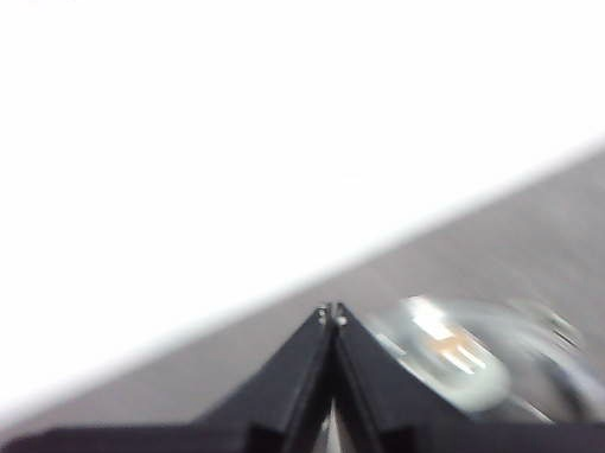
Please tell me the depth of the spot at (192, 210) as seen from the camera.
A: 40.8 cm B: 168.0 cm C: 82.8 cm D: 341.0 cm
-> C: 82.8 cm
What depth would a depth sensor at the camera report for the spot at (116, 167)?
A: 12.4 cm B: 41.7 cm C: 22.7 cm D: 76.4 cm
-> D: 76.4 cm
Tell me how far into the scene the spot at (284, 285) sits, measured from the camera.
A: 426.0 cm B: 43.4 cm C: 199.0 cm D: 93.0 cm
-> D: 93.0 cm
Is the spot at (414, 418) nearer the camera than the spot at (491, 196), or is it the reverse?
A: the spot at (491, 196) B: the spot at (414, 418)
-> B: the spot at (414, 418)
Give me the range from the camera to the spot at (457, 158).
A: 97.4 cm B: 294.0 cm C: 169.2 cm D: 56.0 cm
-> A: 97.4 cm
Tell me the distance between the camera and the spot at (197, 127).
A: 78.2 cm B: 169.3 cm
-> A: 78.2 cm
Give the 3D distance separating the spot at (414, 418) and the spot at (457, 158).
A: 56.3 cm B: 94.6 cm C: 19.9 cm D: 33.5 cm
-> B: 94.6 cm
